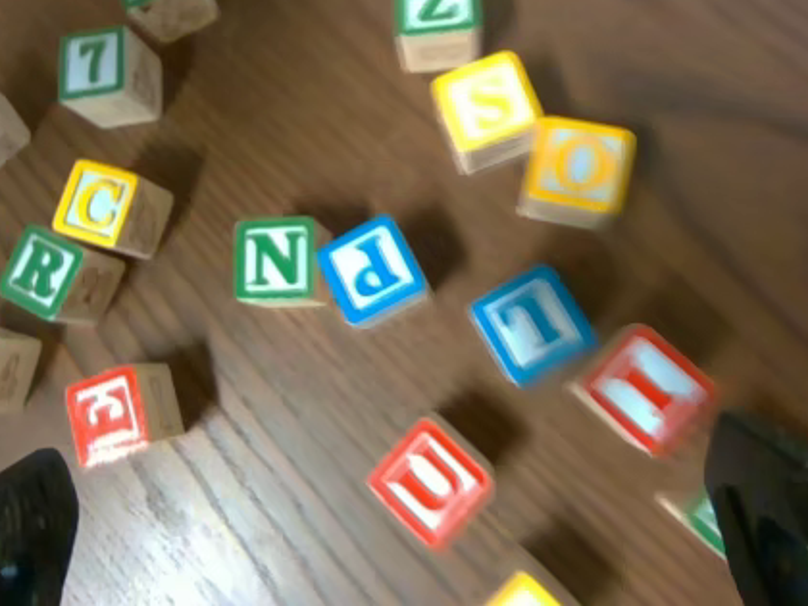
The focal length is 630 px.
The estimated width of the cube near (112,214) is 40 mm.
